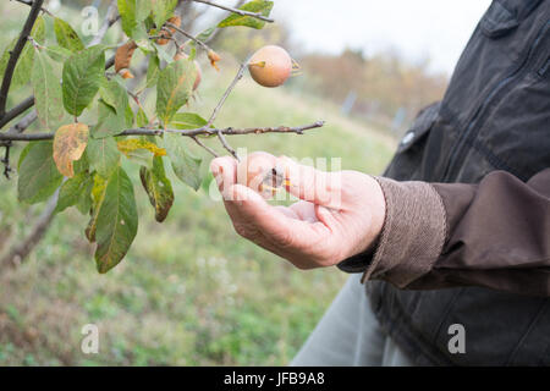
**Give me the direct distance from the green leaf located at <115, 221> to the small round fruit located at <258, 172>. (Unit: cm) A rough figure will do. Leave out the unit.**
16

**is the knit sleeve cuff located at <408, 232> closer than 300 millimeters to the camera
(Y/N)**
N

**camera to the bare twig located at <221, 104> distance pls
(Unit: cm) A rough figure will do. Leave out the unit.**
65

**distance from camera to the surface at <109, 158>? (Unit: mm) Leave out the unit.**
643

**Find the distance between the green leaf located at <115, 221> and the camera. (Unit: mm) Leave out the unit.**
698

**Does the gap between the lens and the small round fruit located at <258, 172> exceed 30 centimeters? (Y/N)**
Y

